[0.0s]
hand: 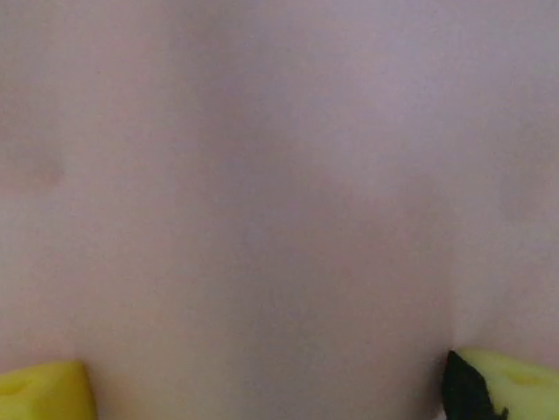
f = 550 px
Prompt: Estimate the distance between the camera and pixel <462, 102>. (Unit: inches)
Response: Pixel <462, 102> has a depth from the camera of 3.5 inches.

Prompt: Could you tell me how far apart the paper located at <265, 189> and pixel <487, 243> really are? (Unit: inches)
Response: Taking depth into account, the paper located at <265, 189> and pixel <487, 243> are 1.5 inches apart.

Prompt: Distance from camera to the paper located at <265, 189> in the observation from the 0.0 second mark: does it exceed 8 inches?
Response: no

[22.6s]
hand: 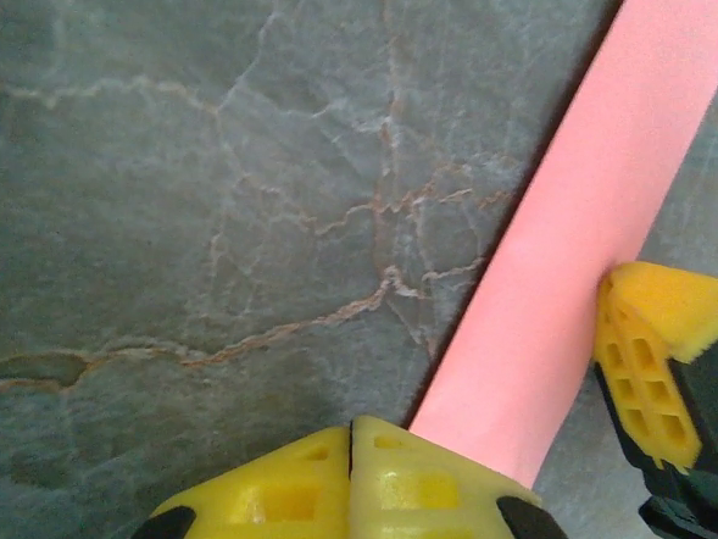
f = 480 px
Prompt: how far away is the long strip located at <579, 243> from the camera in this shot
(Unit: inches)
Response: In this image, the depth of the long strip located at <579, 243> is roughly 5.9 inches.

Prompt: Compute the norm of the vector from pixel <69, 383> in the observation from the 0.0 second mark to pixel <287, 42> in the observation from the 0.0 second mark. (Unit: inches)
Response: The distance from pixel <69, 383> in the observation from the 0.0 second mark to pixel <287, 42> in the observation from the 0.0 second mark is 2.5 inches.

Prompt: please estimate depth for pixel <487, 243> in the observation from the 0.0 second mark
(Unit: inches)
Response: As far as I can tell, pixel <487, 243> in the observation from the 0.0 second mark is 3.7 inches from the camera.

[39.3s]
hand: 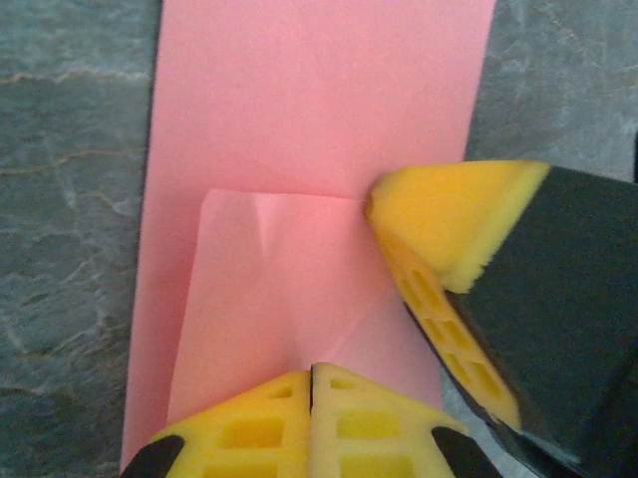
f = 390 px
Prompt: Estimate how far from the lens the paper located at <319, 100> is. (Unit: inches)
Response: The paper located at <319, 100> sits 3.6 inches from the camera.

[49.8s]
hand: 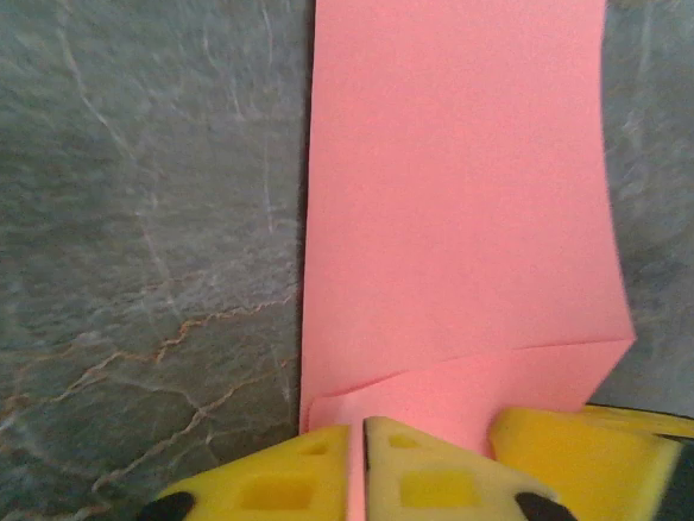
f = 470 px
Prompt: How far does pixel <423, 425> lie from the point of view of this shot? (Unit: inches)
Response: The camera sees pixel <423, 425> at a depth of 4.4 inches.

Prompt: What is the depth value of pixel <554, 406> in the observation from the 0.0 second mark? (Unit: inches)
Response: The camera sees pixel <554, 406> in the observation from the 0.0 second mark at a depth of 2.8 inches.

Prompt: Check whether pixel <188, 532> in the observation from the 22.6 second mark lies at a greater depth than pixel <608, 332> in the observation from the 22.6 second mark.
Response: no

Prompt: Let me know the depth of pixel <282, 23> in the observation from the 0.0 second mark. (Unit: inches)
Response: Pixel <282, 23> in the observation from the 0.0 second mark lies at roughly 3.4 inches from the camera.

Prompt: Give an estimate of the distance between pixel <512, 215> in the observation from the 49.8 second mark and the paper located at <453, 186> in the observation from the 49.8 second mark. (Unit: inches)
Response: The estimated distance from the paper located at <453, 186> in the observation from the 49.8 second mark to pixel <512, 215> in the observation from the 49.8 second mark is 1.0 inches.

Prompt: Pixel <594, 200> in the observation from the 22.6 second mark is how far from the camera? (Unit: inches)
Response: Pixel <594, 200> in the observation from the 22.6 second mark is at a depth of 5.8 inches.

